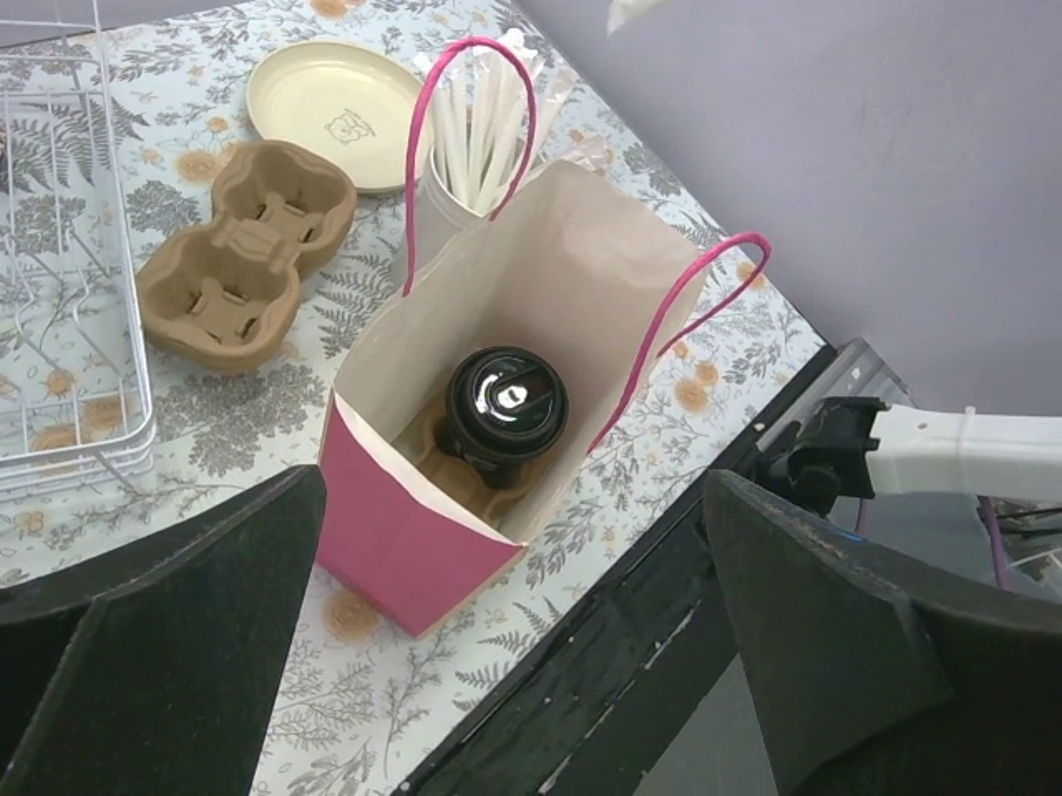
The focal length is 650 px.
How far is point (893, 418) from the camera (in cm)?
53.5
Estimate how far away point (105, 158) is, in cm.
56.8
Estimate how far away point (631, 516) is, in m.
0.605
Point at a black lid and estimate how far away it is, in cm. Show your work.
Pixel: (510, 402)
Edge pixels: (469, 360), (551, 442)
Apparent span = √((551 - 469)² + (442 - 360)²) = 116 px
Actual span ≈ 8.4 cm
Depth = focal length × actual span / apparent span = 650 × 8.4 / 116 = 47.1 cm
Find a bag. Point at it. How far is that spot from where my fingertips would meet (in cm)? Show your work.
Where the fingertips would meet: at (512, 482), depth ≈ 14.9 cm
Bag: at (576, 269), depth ≈ 42.8 cm
Forward = object depth - fingertip depth = 42.8 - 14.9 = 27.9 cm
Right of the fingertips ≈ 4.0 cm
Down from the fingertips ≈ -10.6 cm
Straight-line distance = √(forward² + right² + down²) = √(27.9² + 4.0² + (-10.6)²) = 30.1 cm
